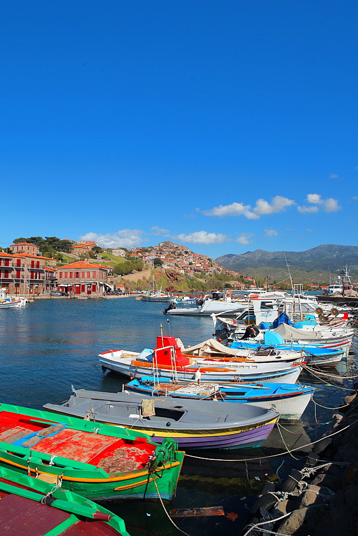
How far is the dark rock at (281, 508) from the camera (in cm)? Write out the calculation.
Edge pixels: (284, 499), (284, 515)
True size ≈ 31.5 cm
Apparent size = 515 - 499 = 16 px
Focal length ≈ 350 px
Distance from the camera = focal length × true size / apparent size = 350 × 31.5 / 16 = 689.1 cm
